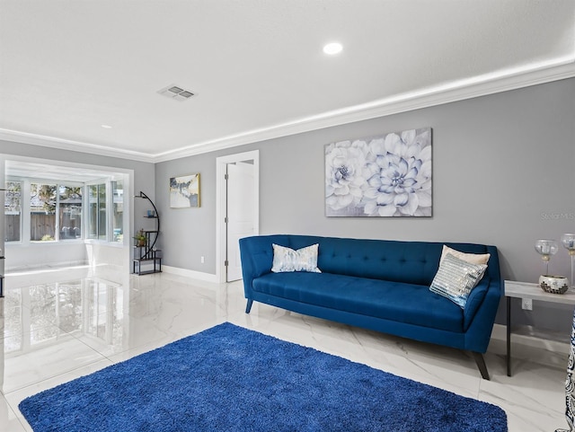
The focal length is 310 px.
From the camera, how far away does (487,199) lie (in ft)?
9.63

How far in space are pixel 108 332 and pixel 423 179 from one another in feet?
11.8

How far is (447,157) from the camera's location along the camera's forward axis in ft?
10.3

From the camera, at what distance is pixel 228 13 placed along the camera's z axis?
6.41 ft

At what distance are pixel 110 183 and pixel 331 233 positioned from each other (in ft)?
19.6

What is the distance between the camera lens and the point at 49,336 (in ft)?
9.70

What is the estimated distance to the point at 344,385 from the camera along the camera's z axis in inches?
82.4

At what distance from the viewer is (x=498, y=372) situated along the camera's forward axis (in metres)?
2.29

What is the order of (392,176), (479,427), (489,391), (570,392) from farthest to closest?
(392,176) > (489,391) > (479,427) > (570,392)

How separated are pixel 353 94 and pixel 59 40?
2586mm

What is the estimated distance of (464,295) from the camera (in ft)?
7.78

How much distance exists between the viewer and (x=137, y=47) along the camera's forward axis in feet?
7.63

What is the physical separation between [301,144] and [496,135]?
225cm

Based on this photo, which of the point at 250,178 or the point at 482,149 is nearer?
the point at 482,149

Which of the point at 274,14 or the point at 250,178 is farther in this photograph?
the point at 250,178

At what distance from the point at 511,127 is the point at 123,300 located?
16.2 feet

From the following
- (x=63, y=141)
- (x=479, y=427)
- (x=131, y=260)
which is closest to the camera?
(x=479, y=427)

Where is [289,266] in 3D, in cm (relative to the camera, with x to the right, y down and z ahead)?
(3, 60, 367)

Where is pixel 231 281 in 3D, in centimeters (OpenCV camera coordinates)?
(-99, 116, 539)

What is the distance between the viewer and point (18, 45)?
2277 millimetres

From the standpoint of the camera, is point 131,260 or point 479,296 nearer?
point 479,296

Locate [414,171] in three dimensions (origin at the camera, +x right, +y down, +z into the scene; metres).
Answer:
(1.37, -0.47, 3.29)

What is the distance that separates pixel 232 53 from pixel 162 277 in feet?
15.0
